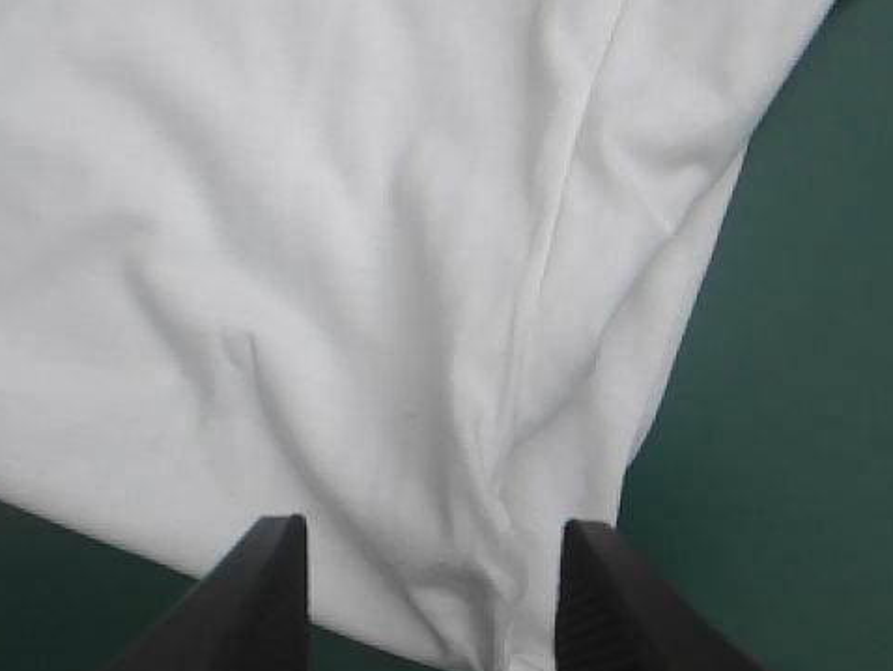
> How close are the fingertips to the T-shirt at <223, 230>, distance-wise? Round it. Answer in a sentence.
Measured at the fingertips, my distance to the T-shirt at <223, 230> is 8 in.
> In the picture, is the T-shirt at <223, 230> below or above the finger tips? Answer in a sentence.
The T-shirt at <223, 230> appears above the finger tips in the picture.
